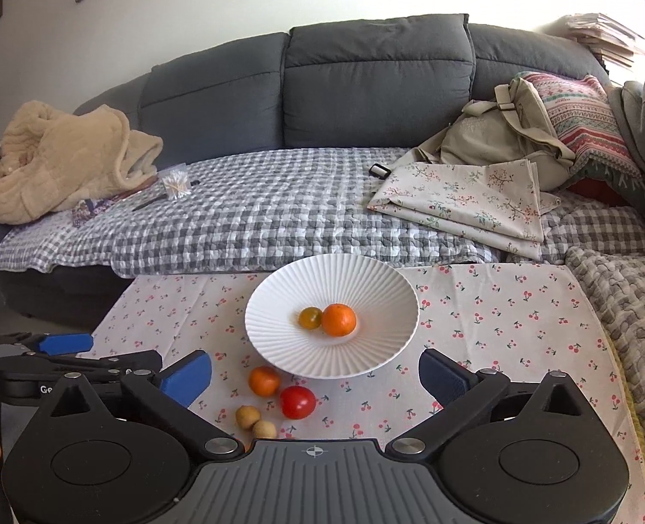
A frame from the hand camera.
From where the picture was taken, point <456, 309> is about 41.0 centimetres away.
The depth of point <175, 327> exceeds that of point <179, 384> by 36.3 centimetres.
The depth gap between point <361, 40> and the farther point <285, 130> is 16.0 centimetres.
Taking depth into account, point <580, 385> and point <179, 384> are 39.9 centimetres apart.
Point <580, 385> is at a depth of 26.0 centimetres.
